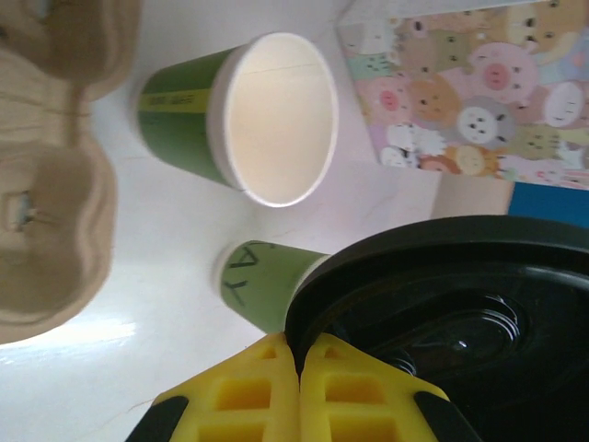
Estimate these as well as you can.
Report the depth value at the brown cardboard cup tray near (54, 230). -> The camera is 18.4 centimeters from the brown cardboard cup tray near (54, 230).
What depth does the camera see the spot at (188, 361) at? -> The camera is 31.3 centimeters from the spot at (188, 361).
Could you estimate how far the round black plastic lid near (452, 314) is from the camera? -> Around 8.7 centimeters.
